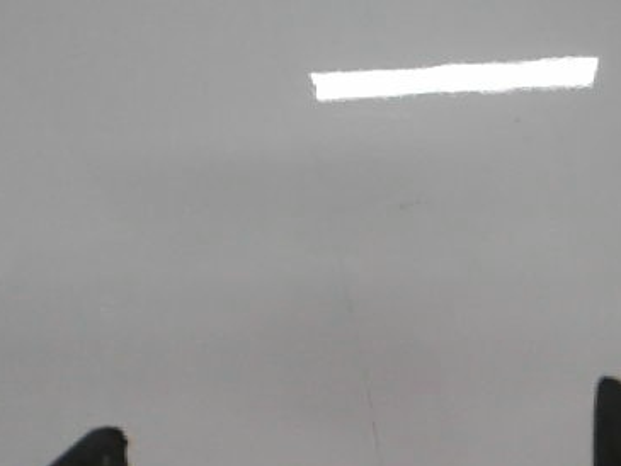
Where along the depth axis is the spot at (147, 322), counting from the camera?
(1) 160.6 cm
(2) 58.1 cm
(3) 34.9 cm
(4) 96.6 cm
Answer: 3
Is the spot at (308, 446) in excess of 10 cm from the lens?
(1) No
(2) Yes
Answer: 2
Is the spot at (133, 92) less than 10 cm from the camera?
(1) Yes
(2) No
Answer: 2
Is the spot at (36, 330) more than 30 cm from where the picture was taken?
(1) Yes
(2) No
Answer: 1
